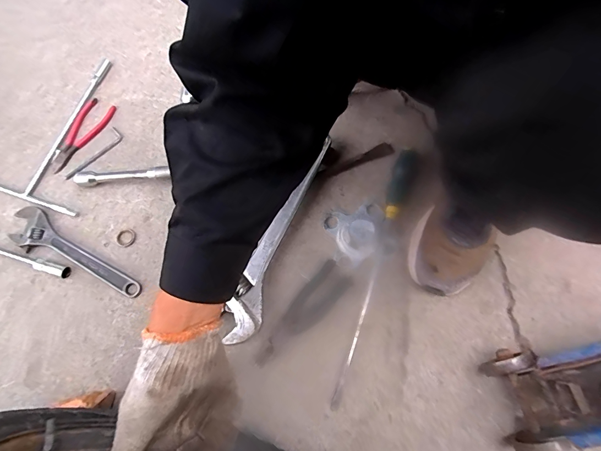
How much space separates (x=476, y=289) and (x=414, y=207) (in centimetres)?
15.6

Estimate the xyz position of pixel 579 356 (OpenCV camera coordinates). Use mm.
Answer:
(339, 159, 429)

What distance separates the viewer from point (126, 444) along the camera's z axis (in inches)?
11.18

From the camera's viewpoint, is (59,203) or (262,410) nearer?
(262,410)

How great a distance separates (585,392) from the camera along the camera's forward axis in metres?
0.387

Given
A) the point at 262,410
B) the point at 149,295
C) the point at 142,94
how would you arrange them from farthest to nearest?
the point at 142,94, the point at 149,295, the point at 262,410

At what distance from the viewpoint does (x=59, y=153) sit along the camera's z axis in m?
0.605

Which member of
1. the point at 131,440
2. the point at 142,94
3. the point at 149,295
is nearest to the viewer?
the point at 131,440

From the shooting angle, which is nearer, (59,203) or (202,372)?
(202,372)

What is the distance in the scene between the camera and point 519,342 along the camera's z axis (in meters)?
0.512

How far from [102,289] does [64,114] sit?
1.087ft

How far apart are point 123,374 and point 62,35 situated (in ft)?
2.115

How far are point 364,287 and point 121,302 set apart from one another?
36.9 cm

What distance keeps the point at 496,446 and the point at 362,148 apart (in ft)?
1.575

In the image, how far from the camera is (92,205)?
583mm

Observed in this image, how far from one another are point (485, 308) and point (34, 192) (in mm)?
743

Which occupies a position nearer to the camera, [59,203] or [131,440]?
[131,440]

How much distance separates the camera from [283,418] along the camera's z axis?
487 millimetres

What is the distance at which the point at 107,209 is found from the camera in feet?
1.912

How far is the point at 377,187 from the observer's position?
0.584m

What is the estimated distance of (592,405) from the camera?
37.8 cm

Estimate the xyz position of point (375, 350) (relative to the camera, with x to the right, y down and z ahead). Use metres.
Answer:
(0.109, 0.182, 0.513)

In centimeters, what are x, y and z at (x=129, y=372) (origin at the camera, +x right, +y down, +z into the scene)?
(-24.5, 21.1, 50.5)
